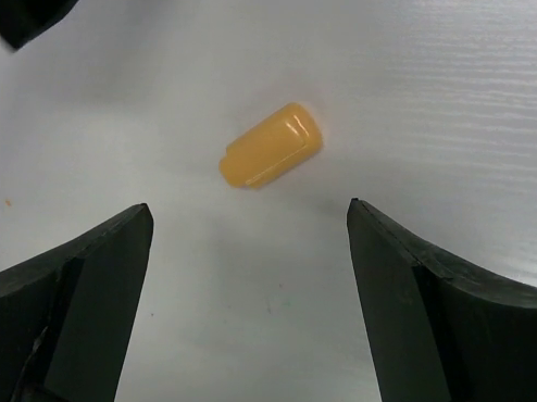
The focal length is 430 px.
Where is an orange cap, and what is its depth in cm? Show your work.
Position in the image: (271, 145)
Endpoints: (225, 180), (314, 120)
Size in pixels = √((314 - 225)² + (180 - 120)²) = 107 px
True size ≈ 4.9 cm
Depth = focal length × true size / size in pixels = 430 × 4.9 / 107 = 19.7 cm
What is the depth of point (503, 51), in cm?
16.5
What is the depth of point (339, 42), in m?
0.184
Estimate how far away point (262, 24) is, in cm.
19.4
